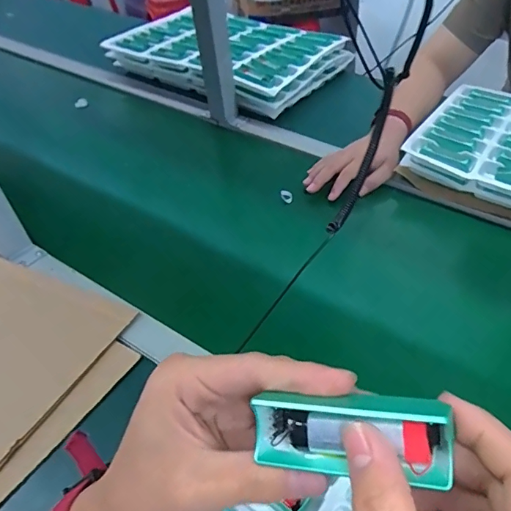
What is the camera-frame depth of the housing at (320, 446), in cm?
18.3
